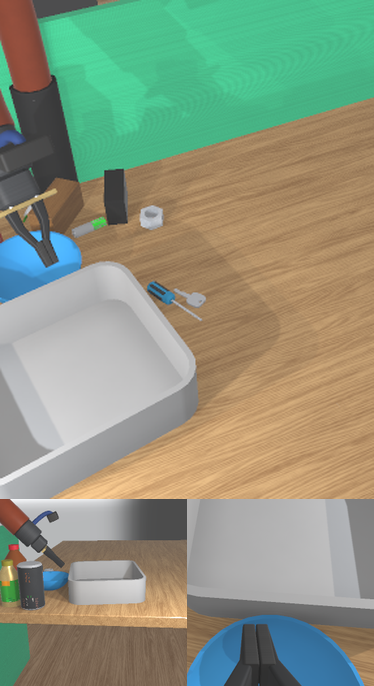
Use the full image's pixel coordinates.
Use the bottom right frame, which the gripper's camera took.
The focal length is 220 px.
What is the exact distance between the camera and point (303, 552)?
0.245m

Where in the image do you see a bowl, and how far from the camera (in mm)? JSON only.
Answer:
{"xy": [303, 662], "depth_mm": 202}

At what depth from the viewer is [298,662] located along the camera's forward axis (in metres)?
0.203

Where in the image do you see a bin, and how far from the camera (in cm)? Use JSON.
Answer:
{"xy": [315, 519], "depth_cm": 26.2}

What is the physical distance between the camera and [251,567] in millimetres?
228

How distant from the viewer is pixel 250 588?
22.1 cm

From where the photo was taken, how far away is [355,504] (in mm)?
279

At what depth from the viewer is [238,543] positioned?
23.5 centimetres

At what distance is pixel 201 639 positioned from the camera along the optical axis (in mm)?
200
